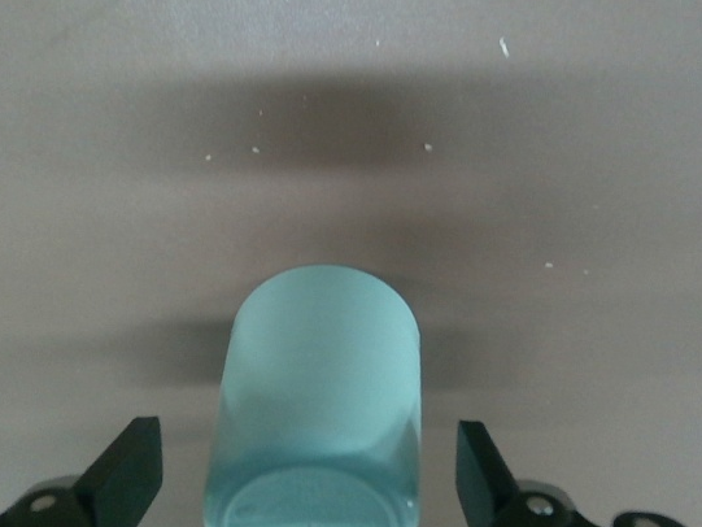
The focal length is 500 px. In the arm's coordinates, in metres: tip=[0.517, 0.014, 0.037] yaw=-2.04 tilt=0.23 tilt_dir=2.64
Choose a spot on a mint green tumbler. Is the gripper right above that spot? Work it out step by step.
Mint green tumbler: at (313, 471)
Spot straight below the gripper: (314, 432)
Gap right in the image ≈ 0.003 m
Gap up in the image ≈ 0.021 m, after correcting for the viewing angle (in raw pixels, the point is below the landing spot)
Image right, in the arm's axes = (cos(yaw), sin(yaw)) = (cos(-2.04), sin(-2.04)) = (-0.452, -0.892)
Image up, in the arm's axes = (-sin(yaw), cos(yaw)) = (0.892, -0.452)
Move = gap right · image right + gap up · image up = 0.003 · (-0.452, -0.892) + 0.021 · (0.892, -0.452) = (0.017, -0.012) m
Goal = tip + move = (0.517, 0.014) + (0.017, -0.012) = (0.534, 0.002) m
Distance to move = √(0.017² + (-0.012)²) = 0.021 m
Lined up (within 0.02 m)? 0.021 ≥ 0.02, so no
